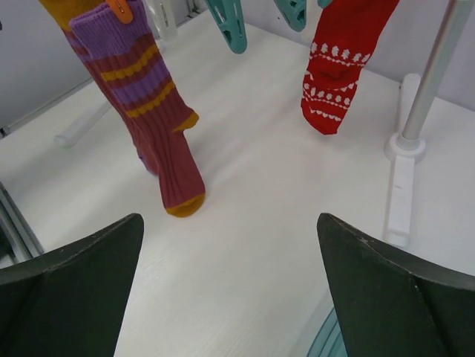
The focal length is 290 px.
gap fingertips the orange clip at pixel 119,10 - 23.3 cm
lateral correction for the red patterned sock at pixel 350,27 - right
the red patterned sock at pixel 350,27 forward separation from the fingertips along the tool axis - 27.5 cm
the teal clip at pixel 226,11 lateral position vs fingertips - 0.4 cm left
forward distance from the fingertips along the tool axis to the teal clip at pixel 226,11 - 16.3 cm
